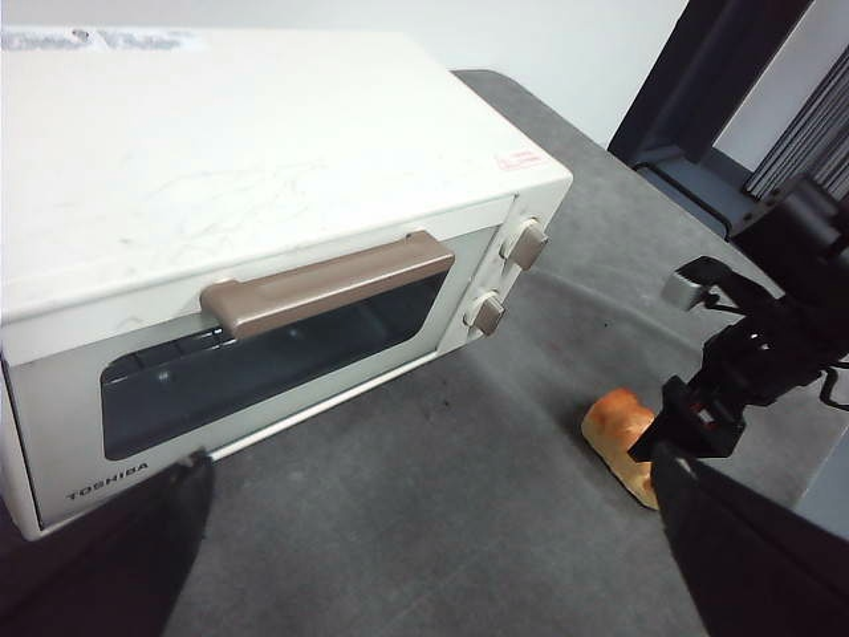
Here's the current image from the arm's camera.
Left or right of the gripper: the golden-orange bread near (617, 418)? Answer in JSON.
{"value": "right"}
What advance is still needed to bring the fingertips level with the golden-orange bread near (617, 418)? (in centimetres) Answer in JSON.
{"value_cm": 34.9}
